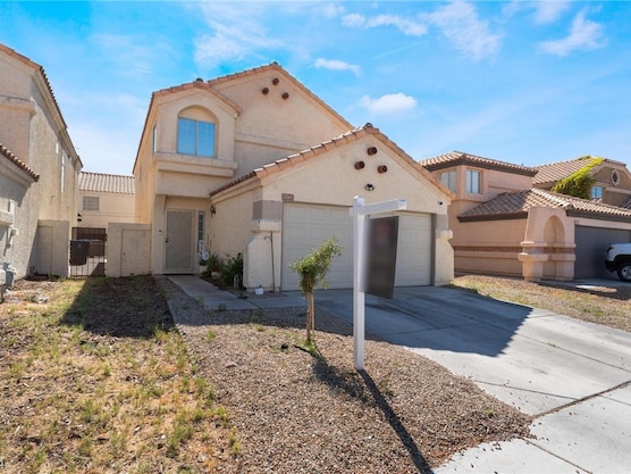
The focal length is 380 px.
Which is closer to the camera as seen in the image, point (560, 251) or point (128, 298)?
point (128, 298)

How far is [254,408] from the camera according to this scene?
150 inches

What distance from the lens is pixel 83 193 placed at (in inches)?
1207

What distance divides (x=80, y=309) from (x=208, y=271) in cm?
595

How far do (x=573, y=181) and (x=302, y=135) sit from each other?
54.7ft

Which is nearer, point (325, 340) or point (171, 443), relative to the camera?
point (171, 443)

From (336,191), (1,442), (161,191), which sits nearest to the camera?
(1,442)

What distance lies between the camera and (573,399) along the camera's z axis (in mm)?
4795

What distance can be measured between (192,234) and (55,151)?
8.13 m

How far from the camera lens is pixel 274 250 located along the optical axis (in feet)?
33.5

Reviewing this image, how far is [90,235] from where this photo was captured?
27.9 metres

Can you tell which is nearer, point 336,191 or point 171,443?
point 171,443

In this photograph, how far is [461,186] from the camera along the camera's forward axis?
19379 millimetres

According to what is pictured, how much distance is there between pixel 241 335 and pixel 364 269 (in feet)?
8.38

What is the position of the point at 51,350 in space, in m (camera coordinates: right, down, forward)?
(-3.81, 1.64, 5.26)

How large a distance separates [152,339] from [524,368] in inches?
228

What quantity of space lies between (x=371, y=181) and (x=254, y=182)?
3689 millimetres

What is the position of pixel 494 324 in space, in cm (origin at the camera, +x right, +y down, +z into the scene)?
(379, 186, 820)

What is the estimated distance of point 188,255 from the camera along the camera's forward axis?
14910 mm

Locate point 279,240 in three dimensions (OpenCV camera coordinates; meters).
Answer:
(-1.00, 0.09, 10.31)

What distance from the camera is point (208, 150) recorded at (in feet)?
45.3

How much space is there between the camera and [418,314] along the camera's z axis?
8.59m

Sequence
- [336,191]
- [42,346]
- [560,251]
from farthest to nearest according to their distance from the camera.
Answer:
[560,251] → [336,191] → [42,346]
